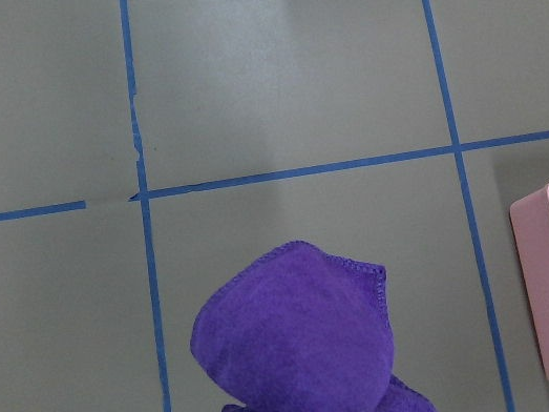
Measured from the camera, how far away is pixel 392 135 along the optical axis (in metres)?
0.63

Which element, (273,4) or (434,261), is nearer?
(434,261)

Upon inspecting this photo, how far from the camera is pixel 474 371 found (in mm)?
588

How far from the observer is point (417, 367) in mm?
587

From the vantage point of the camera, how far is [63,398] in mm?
572

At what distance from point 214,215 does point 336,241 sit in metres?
0.16

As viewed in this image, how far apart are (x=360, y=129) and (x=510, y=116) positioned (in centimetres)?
20.1

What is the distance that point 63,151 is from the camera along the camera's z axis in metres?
0.62

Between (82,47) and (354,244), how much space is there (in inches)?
17.14

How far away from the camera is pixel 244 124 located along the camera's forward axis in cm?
62.7

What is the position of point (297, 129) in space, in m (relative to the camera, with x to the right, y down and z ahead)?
(0.030, -0.099, 0.628)

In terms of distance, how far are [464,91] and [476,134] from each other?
59mm

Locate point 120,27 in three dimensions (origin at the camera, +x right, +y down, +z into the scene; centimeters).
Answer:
(-20.4, -23.5, 64.3)

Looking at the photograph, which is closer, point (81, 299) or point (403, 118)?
point (81, 299)

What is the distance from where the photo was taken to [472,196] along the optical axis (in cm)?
62.1

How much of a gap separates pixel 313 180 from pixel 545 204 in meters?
0.26

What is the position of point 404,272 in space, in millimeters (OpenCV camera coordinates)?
(162, 83, 604)

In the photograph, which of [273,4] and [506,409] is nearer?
[506,409]

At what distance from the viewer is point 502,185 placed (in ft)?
2.05

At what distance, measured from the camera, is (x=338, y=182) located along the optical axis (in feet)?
2.03

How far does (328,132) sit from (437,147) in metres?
0.14
